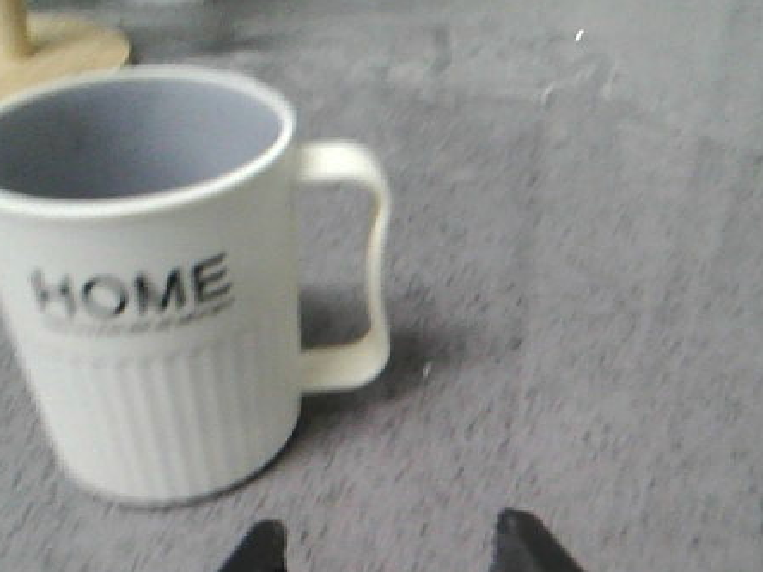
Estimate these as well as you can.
### Is the cup less than 2 inches wide? Answer yes or no.
no

### Would moving the cup left or right bring it to the horizontal centre of the image?
right

